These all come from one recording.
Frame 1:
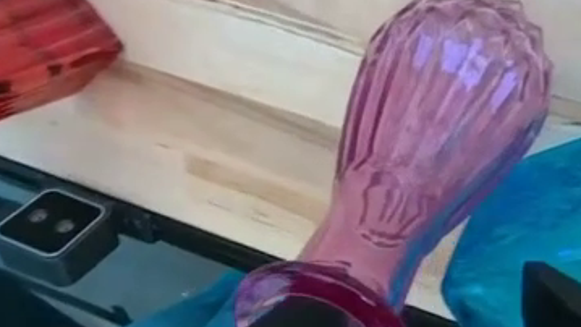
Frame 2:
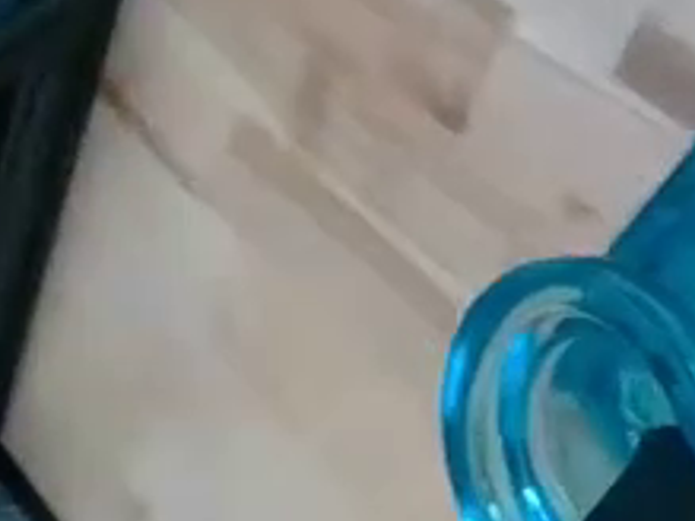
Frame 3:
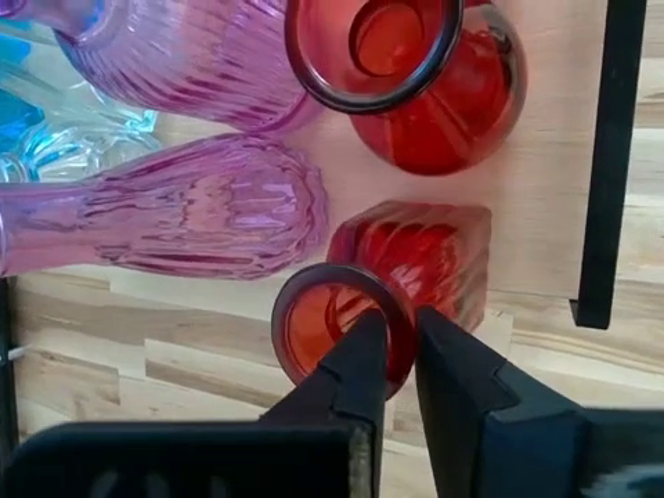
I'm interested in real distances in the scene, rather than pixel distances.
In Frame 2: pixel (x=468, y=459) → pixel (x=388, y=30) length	240 mm
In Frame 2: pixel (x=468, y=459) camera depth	124 mm
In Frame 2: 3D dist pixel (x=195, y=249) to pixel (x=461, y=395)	311 mm
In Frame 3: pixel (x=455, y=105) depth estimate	141 mm
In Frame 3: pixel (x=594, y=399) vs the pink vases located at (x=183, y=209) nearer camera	The pink vases located at (x=183, y=209)
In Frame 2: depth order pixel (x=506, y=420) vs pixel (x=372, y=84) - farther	Pixel (x=372, y=84)
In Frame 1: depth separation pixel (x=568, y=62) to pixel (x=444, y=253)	69 mm
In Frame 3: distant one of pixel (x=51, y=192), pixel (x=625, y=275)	Pixel (x=625, y=275)
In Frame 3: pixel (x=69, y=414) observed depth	557 mm
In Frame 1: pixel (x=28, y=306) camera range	2298 mm
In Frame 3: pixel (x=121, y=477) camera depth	37 mm
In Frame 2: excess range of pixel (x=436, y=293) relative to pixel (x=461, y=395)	209 mm
